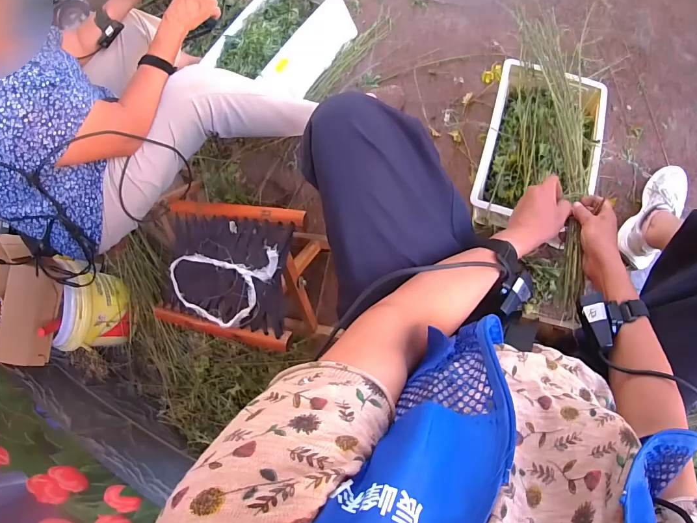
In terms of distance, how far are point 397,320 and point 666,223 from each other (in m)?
0.60

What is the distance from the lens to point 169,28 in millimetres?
571

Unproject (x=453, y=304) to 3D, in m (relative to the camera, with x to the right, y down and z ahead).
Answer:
(0.111, 0.047, 0.412)

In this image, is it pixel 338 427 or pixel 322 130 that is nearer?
pixel 338 427

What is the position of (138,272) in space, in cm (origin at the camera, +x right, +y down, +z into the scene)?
(-58.2, 4.1, 99.8)

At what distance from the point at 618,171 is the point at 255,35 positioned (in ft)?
3.15

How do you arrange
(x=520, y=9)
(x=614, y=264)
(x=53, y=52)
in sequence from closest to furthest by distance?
(x=614, y=264) < (x=53, y=52) < (x=520, y=9)

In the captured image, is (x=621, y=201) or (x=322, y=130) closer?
(x=322, y=130)

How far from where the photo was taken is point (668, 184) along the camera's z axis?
25.46 inches

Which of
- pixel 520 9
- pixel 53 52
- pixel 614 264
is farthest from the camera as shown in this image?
pixel 520 9

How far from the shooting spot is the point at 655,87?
730 millimetres

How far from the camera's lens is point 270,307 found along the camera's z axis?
64.4 centimetres

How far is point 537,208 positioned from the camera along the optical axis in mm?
492

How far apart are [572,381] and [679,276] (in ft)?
1.01

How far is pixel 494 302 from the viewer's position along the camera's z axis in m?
0.46

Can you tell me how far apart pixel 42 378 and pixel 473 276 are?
108.4 centimetres

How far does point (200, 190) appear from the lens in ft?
3.44

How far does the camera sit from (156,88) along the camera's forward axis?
58.8 cm

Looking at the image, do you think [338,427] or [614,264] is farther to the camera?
[614,264]

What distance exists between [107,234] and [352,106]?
57.8 centimetres

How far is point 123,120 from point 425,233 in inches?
20.47

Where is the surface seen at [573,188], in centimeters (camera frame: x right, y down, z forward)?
(35.0, -10.5, 53.9)

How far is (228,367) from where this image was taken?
3.064ft
